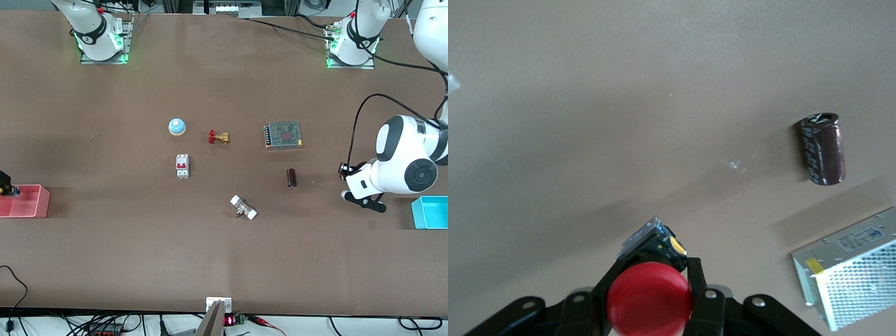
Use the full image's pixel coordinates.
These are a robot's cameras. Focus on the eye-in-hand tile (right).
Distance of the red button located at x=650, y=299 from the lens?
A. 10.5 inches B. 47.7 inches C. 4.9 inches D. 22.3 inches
C

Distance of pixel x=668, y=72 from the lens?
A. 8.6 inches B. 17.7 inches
A

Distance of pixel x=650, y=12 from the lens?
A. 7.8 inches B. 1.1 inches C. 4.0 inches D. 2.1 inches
A

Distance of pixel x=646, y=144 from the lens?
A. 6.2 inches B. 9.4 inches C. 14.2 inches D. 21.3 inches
B

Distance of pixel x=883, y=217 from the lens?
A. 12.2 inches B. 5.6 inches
A

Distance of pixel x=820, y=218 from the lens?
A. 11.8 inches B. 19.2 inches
A

